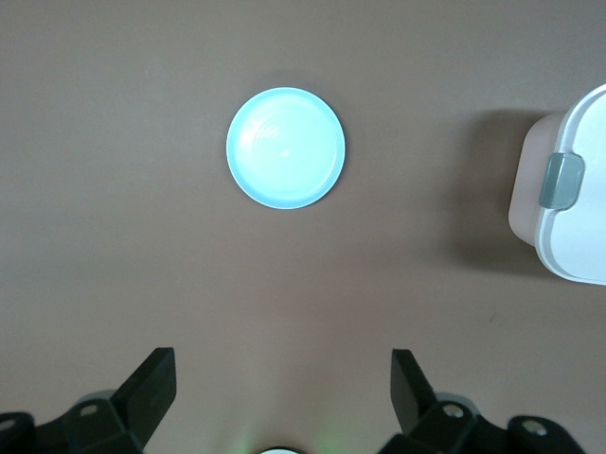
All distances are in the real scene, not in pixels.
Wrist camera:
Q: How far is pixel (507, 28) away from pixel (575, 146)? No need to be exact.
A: 231 millimetres.
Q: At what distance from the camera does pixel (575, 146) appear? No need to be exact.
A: 413 millimetres.
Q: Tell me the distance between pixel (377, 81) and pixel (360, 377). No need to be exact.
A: 505 millimetres.
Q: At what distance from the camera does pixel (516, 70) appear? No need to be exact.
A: 540 millimetres.
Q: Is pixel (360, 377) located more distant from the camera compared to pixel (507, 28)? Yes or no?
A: Yes.
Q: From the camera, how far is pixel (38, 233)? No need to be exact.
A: 642 millimetres.
